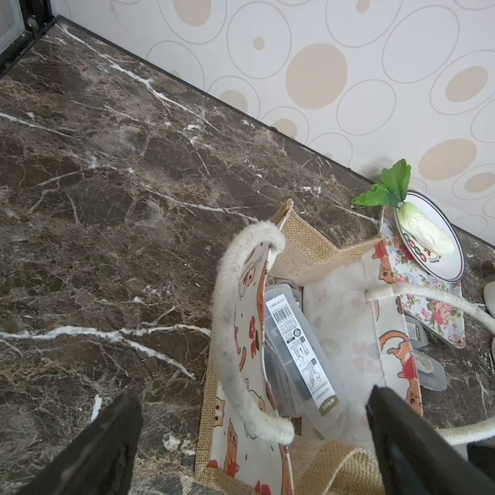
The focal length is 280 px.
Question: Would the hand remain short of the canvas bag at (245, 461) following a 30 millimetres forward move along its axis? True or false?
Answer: True.

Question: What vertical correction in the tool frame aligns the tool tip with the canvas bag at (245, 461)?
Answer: Down: 147 millimetres.

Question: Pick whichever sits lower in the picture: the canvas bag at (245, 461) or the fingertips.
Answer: The canvas bag at (245, 461).

